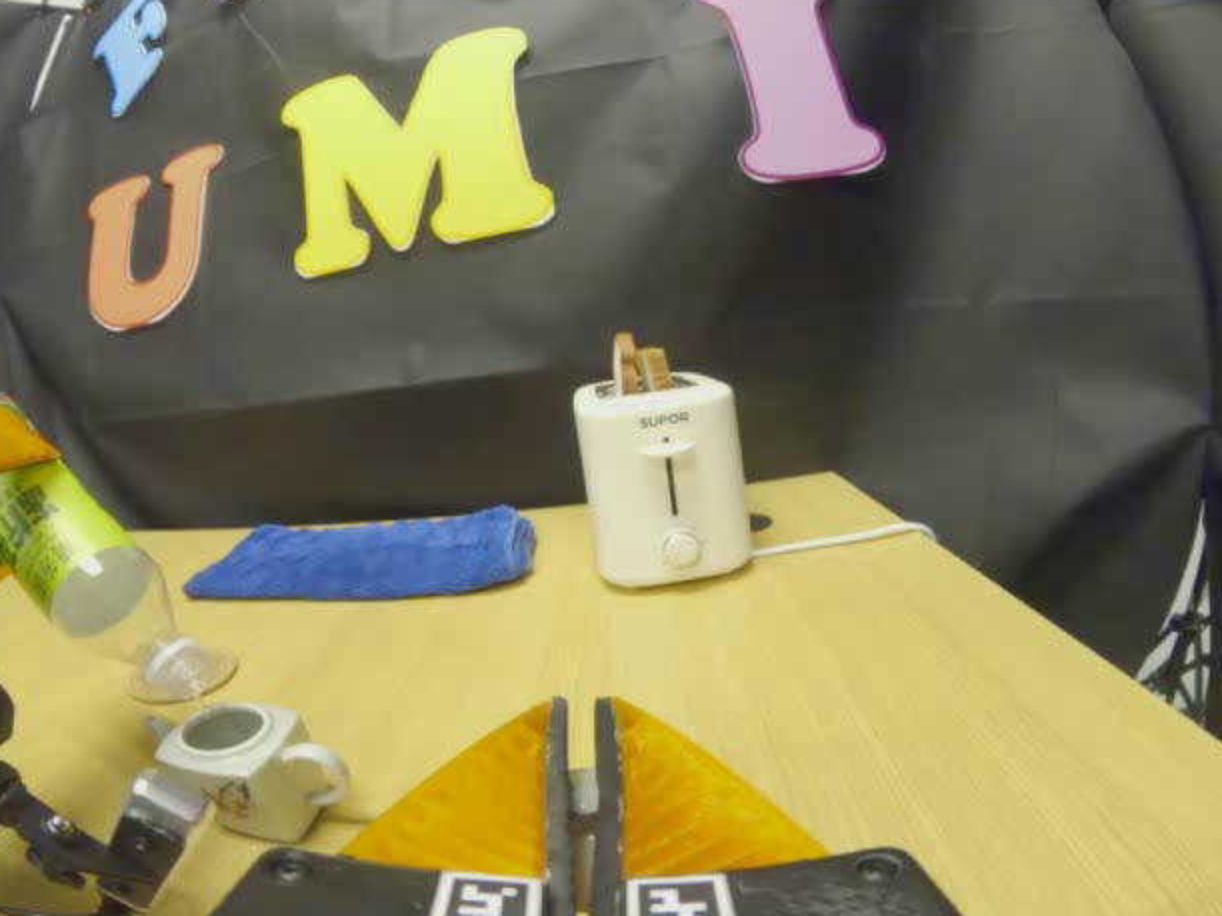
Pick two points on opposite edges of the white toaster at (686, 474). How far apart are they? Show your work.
Actual size: about 12.0 cm
Opposite edges: (587, 489), (743, 466)
Size in the image = sqrt((743 - 587)^2 + (489 - 466)^2) = 158 px
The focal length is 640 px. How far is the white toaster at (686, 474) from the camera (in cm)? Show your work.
Depth = focal length * actual size / size in the image = 640 * 12.0 / 158 = 48.6 cm
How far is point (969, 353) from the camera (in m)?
0.59
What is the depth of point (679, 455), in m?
0.46
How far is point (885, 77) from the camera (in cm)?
54.4
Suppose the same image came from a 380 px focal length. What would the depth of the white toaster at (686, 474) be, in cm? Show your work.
Depth = focal length * actual size / size in the image = 380 * 12.0 / 158 = 28.9 cm
